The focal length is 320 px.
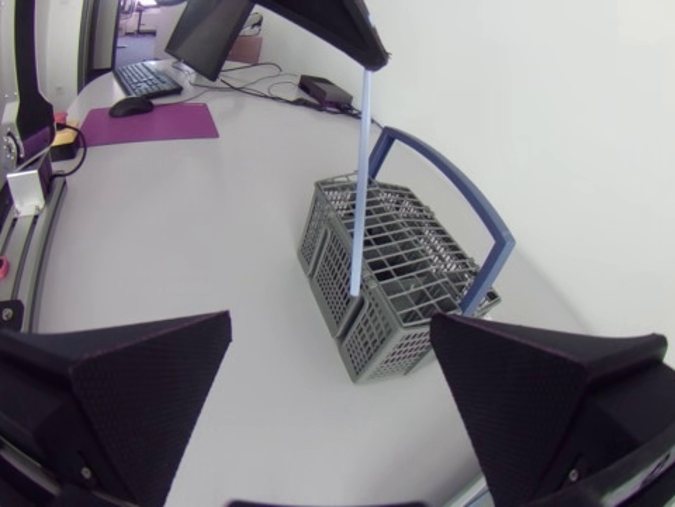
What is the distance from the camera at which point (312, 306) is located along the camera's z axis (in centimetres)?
39.6

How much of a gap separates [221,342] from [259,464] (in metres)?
0.222

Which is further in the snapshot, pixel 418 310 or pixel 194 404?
pixel 418 310

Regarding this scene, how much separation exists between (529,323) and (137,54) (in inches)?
197.99

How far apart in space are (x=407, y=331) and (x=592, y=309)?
56.3 centimetres

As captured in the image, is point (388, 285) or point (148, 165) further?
point (148, 165)

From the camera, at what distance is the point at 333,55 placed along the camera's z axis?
3.953ft

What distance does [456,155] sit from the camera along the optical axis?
798 mm

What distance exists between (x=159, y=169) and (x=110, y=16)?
4356 millimetres

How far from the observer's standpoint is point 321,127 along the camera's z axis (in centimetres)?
86.7

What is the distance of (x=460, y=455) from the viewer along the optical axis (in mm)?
288

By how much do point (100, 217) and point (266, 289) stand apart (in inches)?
11.17

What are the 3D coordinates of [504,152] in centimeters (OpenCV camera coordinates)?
(40.5, -23.9, 67.4)

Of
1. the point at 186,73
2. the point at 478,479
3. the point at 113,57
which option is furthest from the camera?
the point at 113,57

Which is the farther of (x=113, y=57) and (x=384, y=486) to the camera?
(x=113, y=57)

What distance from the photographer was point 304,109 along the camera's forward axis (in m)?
0.962

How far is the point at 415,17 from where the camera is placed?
0.798 meters

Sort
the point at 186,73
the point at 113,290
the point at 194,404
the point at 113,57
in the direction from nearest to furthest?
the point at 194,404
the point at 113,290
the point at 186,73
the point at 113,57

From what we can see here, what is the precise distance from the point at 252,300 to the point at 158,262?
0.445 feet

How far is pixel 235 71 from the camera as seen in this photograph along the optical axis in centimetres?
116.7

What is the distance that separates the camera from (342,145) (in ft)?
2.658

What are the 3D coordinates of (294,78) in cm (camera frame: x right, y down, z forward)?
(-19.4, -79.1, 128.6)

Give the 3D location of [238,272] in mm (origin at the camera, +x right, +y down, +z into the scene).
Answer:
(-128, 25, 399)
